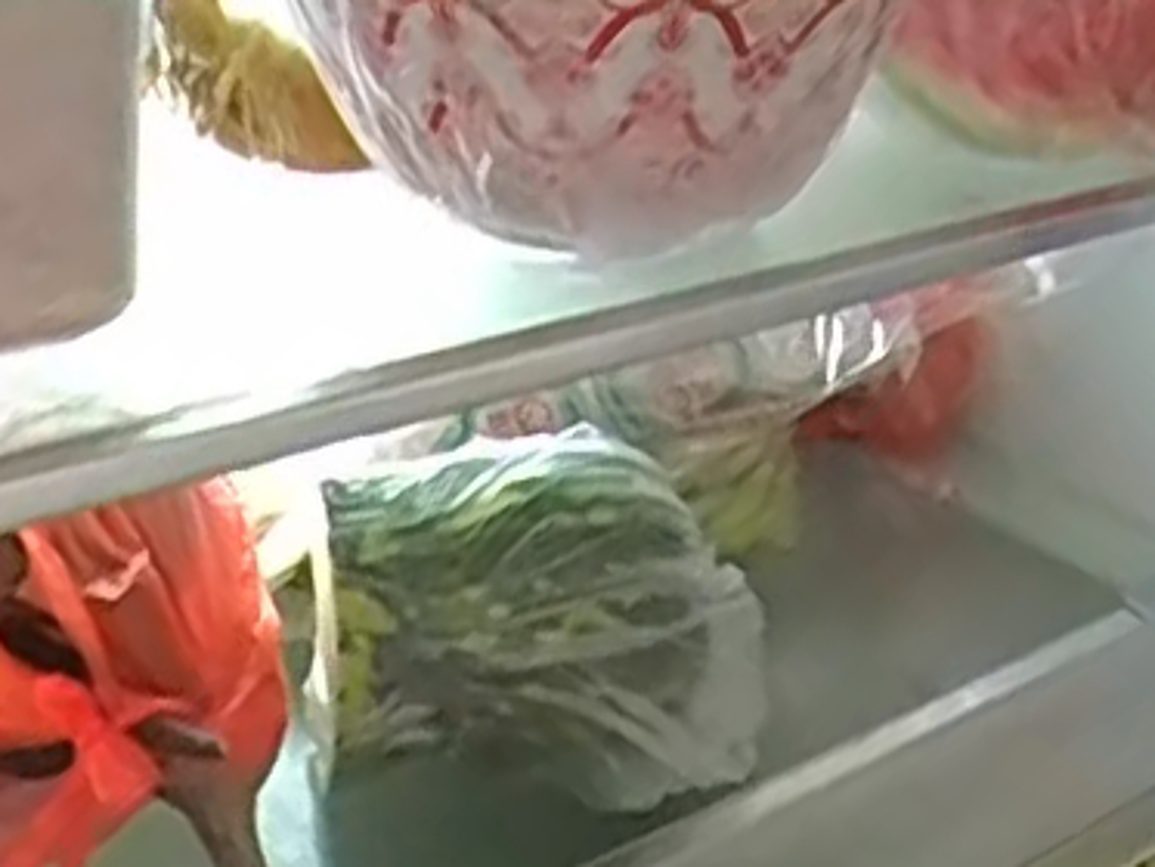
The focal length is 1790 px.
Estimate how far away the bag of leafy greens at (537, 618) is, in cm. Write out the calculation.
Edges: (314, 618), (763, 618)
Real size ≈ 12.7 cm
Size in the image = 763 − 314 = 449 px
Depth = focal length × real size ÷ size in the image = 1790 × 12.7 ÷ 449 = 50.6 cm
